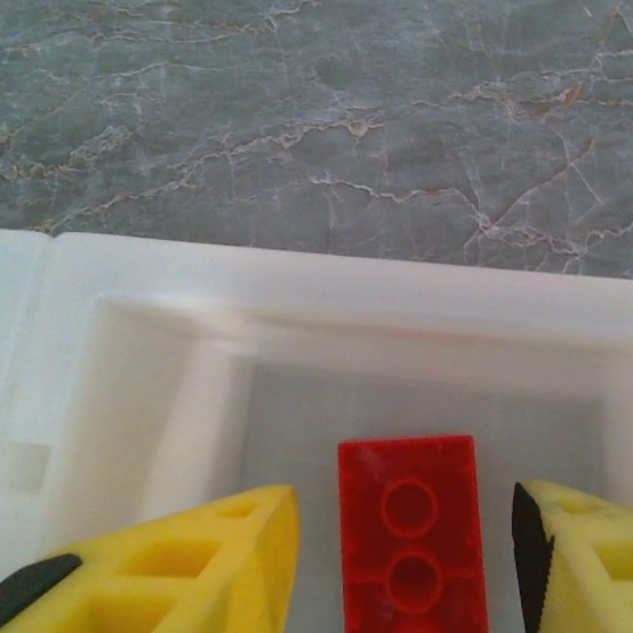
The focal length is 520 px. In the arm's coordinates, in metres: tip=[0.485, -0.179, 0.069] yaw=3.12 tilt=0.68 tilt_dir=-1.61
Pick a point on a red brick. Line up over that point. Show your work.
Red brick: pixel (412, 534)
Spot straight below the gripper: (398, 504)
Error right in the picture ≈ 0.002 m
Error up in the picture ≈ -0.005 m
Picture right, in the arm's axes = (cos(yaw), sin(yaw)) = (cos(3.12), sin(3.12)) = (-1.000, 0.022)
Picture up, in the arm's axes = (-sin(yaw), cos(yaw)) = (-0.022, -1.000)
Move = error right × picture right + error up × picture up = 0.002 × (-1.000, 0.022) + (-0.005) × (-0.022, -1.000) = (-0.002, 0.005) m
Target = tip + move = (0.485, -0.179) + (-0.002, 0.005) = (0.483, -0.174) m
Length of the move = √((-0.002)² + 0.005²) = 0.005 m
Lined up to begin with (within 0.02 m)? 0.005 < 0.02, so yes
